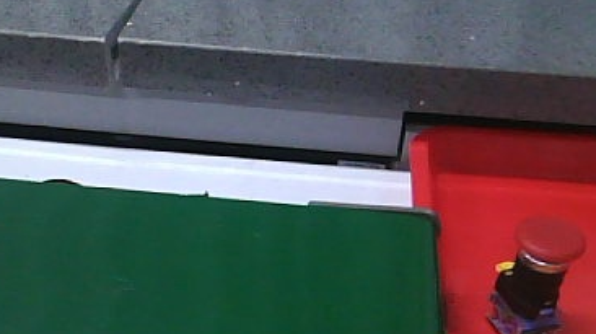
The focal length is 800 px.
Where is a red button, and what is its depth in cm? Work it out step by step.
Pixel: (552, 240)
Edge pixels: (517, 240), (585, 240)
Apparent size = 585 − 517 = 68 px
Real size ≈ 3.6 cm
Distance from the camera = focal length × real size / apparent size = 800 × 3.6 / 68 = 42.4 cm
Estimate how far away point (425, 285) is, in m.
0.43
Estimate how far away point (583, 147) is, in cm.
60.3
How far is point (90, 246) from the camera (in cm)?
44.9
